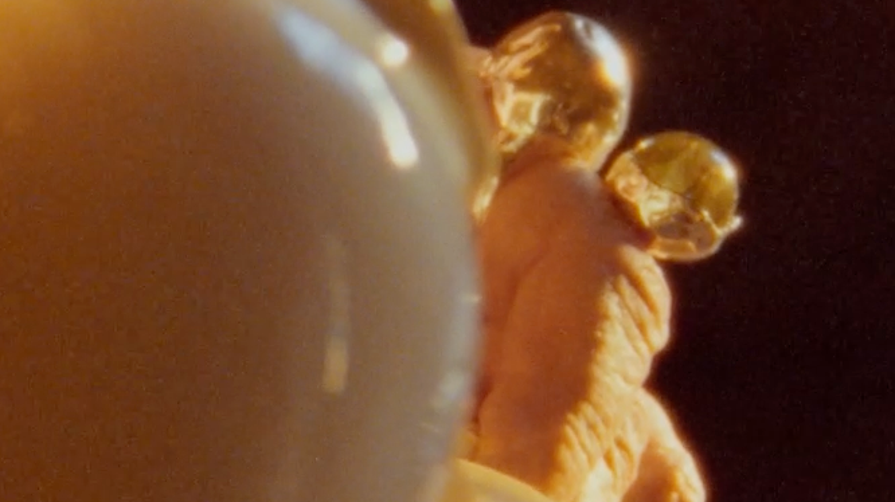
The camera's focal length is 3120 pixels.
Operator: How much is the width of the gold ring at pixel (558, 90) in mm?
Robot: 31
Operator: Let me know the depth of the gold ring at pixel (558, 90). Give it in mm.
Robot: 654
